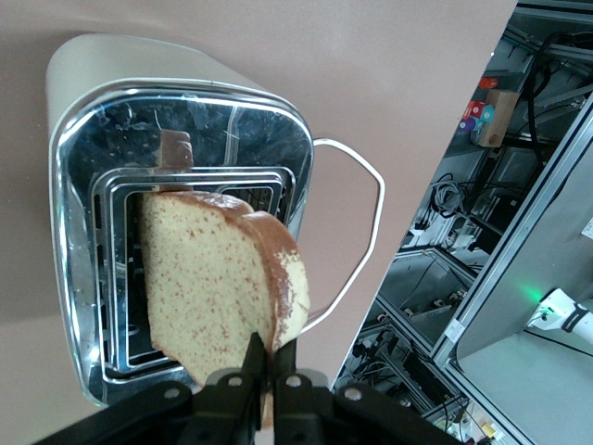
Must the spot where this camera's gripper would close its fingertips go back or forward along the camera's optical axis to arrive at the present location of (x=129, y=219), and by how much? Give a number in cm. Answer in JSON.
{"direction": "forward", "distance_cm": 3.3}

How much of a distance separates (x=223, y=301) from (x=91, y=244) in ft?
0.276

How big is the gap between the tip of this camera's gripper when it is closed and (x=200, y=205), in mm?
77

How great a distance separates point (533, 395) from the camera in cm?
134.7

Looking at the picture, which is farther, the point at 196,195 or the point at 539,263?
the point at 539,263

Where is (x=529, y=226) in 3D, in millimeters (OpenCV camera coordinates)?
(697, 8, 1075)

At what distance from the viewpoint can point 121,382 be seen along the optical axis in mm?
254

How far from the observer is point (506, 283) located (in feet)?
3.979

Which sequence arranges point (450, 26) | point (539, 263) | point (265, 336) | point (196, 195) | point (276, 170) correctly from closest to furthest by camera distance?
point (265, 336), point (196, 195), point (276, 170), point (450, 26), point (539, 263)

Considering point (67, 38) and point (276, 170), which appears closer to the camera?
point (276, 170)

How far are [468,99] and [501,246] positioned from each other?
0.733 m

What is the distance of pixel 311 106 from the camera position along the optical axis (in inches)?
17.14

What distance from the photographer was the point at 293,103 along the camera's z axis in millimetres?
420

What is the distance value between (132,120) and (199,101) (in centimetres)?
3.4

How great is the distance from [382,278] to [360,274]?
0.072m

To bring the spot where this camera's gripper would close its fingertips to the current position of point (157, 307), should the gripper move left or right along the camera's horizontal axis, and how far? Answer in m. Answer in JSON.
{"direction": "left", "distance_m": 0.075}

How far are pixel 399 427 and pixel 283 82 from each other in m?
0.376

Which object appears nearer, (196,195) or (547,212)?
(196,195)

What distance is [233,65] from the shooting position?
1.191ft

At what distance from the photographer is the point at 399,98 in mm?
505

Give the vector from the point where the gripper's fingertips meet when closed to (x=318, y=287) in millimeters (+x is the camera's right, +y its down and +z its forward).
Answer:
(45, 53, 472)

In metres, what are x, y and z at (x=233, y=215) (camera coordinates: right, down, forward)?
(-0.029, -0.004, 0.156)

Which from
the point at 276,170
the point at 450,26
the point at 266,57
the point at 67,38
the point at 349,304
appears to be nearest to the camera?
the point at 276,170

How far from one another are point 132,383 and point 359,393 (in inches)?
8.51

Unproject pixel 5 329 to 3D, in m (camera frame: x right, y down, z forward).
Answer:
(-0.312, 0.112, 0.378)

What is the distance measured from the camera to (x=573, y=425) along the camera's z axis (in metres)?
1.254

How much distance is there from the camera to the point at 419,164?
23.82 inches
